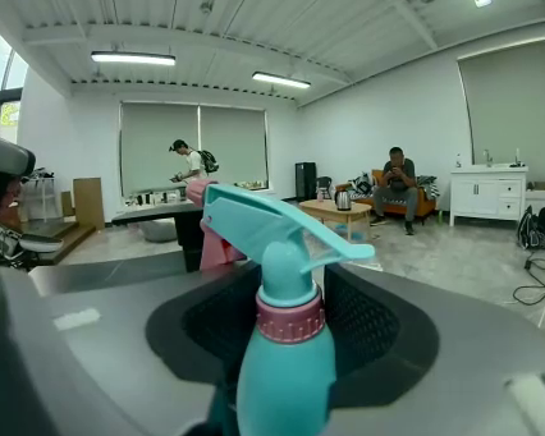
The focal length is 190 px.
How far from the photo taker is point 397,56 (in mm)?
2181

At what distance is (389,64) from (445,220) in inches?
113.34

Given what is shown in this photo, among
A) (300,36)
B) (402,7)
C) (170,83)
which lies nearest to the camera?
(402,7)

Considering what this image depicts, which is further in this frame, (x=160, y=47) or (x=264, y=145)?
(x=264, y=145)

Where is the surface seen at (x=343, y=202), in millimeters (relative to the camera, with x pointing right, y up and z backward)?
(773, 150, -2028)

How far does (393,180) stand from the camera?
246.0cm

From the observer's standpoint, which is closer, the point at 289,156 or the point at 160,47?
the point at 160,47

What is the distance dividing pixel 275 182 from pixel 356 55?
357.0cm

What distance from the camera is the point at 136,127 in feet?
11.66

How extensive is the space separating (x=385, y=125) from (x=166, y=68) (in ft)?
14.38

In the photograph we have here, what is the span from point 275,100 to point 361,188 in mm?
3423

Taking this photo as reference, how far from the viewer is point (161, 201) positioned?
4.19 m

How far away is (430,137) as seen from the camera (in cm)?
240.5

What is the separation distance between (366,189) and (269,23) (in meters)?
3.04

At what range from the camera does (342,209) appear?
2.06 metres

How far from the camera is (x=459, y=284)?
1120 mm

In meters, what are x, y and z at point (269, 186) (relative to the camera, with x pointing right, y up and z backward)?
(-0.093, 0.839, -5.097)

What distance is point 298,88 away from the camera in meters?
4.17

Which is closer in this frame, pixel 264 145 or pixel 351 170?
pixel 351 170

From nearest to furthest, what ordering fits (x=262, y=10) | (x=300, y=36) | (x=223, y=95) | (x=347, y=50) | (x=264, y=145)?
(x=262, y=10)
(x=300, y=36)
(x=347, y=50)
(x=223, y=95)
(x=264, y=145)

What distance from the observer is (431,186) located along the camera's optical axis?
92.10 inches

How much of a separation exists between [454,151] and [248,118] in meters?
4.59

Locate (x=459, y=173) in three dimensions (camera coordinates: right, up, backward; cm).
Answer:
(242.4, 44.9, -180.4)
